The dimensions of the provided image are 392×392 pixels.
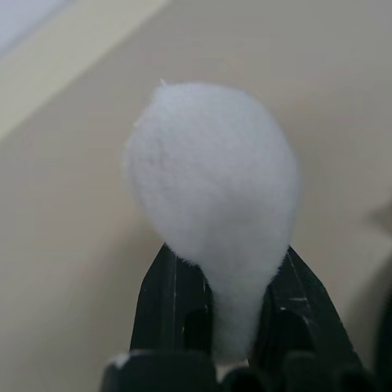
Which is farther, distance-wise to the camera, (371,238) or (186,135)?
(371,238)

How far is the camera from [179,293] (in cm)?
6.0

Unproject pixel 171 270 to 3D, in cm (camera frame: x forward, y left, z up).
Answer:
(6.4, 0.5, -1.5)

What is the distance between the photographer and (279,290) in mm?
63

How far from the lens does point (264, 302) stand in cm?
6.5

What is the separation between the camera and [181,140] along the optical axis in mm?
61

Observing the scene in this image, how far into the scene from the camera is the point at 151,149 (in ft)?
0.207

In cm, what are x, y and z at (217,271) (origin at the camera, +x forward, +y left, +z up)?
(6.4, -0.4, -1.5)

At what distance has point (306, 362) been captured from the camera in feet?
0.180

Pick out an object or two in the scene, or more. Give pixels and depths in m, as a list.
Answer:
- white fluffy tuft (212, 205): 0.061 m

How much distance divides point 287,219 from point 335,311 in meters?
0.020

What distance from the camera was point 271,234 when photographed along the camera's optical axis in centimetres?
6.3

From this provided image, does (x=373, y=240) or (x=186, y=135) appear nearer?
(x=186, y=135)

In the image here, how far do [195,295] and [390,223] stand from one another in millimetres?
100

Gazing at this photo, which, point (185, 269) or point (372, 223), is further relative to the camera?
point (372, 223)

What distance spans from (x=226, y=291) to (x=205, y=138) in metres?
0.031

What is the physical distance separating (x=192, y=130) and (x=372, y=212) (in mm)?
99

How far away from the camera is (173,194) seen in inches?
2.45
